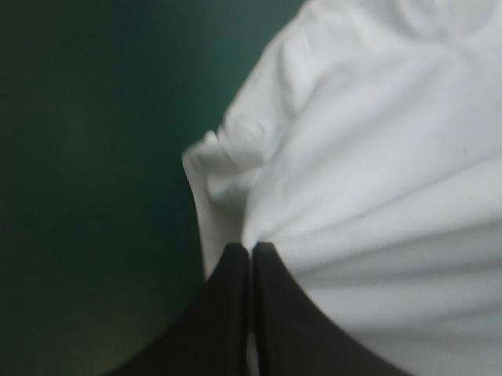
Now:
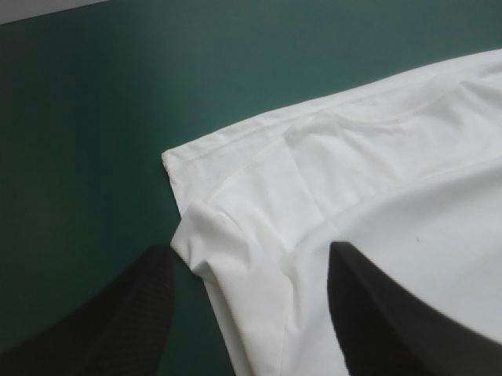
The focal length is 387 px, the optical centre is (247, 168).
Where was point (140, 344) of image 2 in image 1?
on the gripper
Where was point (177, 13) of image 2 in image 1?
out of view
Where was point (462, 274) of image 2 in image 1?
out of view
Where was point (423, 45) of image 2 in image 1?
out of view
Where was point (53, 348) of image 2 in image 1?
on the gripper
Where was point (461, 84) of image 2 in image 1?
out of view
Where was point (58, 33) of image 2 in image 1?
out of view
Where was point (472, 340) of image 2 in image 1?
on the gripper
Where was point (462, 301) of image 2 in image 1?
out of view
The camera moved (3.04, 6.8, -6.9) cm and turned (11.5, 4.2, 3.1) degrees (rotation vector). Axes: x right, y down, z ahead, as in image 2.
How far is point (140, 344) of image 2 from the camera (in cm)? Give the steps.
In image 1: it moves with the camera, so can't triangulate
Depth ≈ 8.8 cm
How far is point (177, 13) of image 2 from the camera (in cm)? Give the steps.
In image 1: out of view, so can't triangulate
Depth ≈ 53.0 cm
